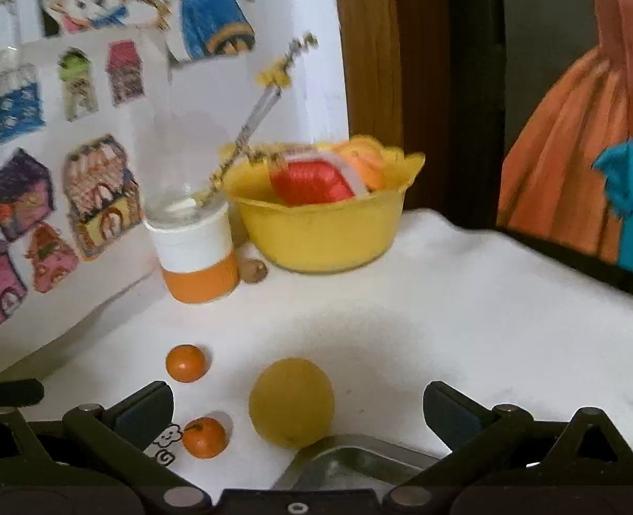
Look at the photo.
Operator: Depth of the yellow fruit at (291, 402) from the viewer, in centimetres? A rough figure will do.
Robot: 22 centimetres
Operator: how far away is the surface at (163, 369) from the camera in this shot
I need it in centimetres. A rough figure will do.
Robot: 30 centimetres
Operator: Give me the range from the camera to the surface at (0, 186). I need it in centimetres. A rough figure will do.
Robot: 22 centimetres
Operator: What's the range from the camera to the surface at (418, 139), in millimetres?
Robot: 503 millimetres
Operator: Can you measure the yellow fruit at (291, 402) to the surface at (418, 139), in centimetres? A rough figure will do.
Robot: 41 centimetres
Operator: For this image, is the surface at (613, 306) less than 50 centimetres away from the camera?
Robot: yep
